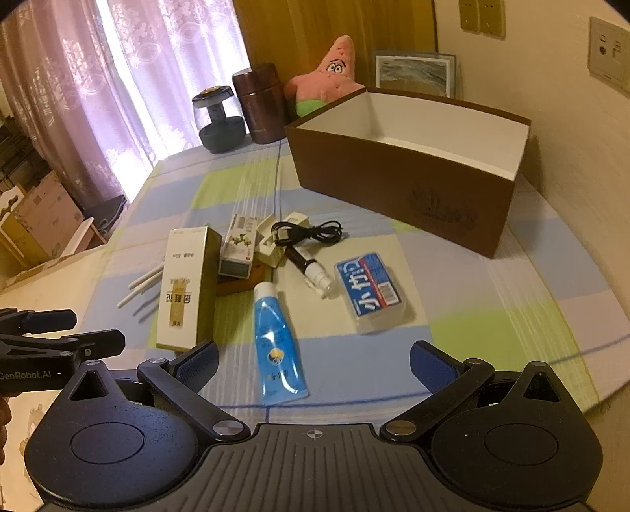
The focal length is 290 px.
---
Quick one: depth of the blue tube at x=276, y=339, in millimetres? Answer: 304
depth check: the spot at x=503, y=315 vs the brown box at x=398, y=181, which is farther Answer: brown box at x=398, y=181
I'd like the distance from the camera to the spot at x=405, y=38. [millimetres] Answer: 555
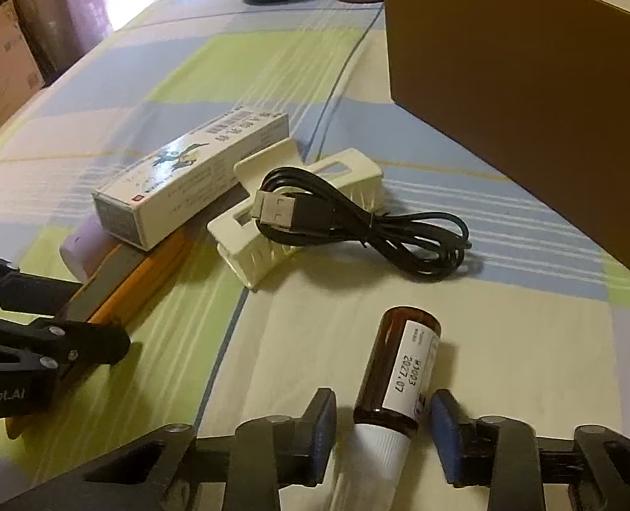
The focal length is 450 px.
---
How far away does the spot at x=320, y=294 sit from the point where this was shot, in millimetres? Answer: 207
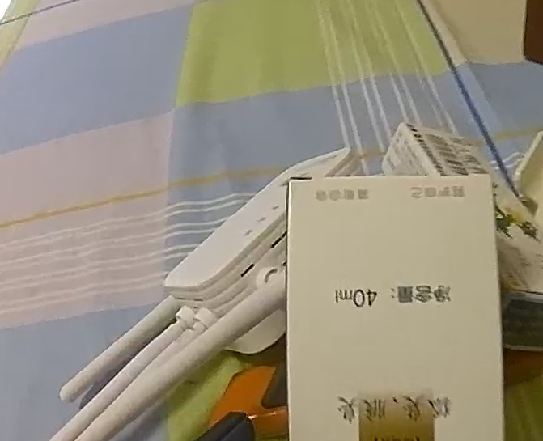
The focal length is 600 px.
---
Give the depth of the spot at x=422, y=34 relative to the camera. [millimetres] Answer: 388
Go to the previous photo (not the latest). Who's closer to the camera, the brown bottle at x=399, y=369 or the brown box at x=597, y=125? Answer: brown bottle
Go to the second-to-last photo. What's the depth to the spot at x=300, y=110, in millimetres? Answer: 318
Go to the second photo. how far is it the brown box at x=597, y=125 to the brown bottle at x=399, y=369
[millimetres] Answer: 134
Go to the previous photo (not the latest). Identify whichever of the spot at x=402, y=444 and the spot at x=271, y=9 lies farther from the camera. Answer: spot at x=271, y=9
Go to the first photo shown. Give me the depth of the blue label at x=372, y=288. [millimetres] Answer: 297
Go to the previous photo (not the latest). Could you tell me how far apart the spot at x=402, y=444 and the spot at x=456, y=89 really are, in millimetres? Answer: 196
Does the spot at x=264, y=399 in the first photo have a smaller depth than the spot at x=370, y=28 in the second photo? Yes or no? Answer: Yes
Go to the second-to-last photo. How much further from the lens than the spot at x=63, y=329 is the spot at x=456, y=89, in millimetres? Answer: 78
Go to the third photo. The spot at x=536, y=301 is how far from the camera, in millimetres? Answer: 179
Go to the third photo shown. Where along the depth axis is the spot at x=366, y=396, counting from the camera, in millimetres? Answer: 152
